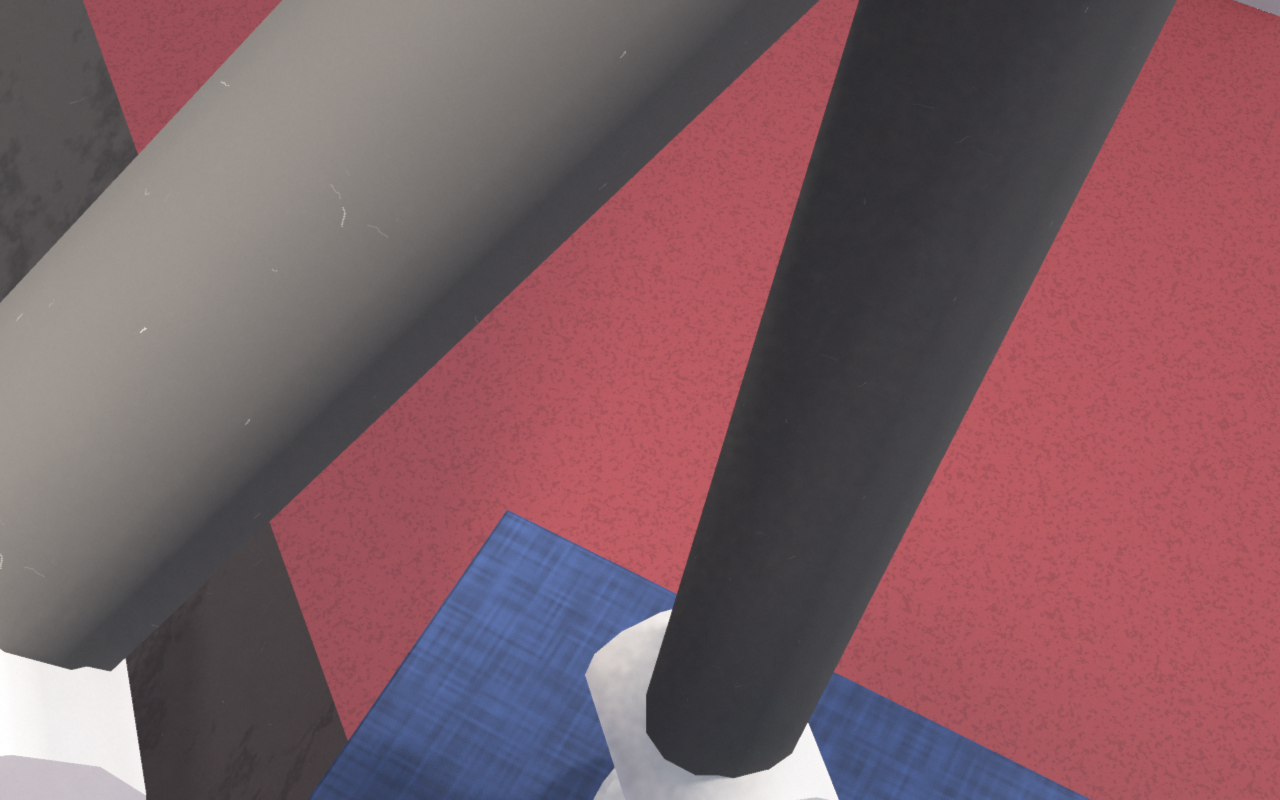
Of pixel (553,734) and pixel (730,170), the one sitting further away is pixel (730,170).
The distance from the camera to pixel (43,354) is 248 mm.
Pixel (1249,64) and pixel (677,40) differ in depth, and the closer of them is pixel (677,40).
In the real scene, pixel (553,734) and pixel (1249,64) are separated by 1909 mm, point to point.
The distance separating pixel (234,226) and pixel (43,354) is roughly 39 mm.
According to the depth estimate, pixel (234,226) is 235 mm from the camera.
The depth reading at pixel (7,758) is 252 mm.
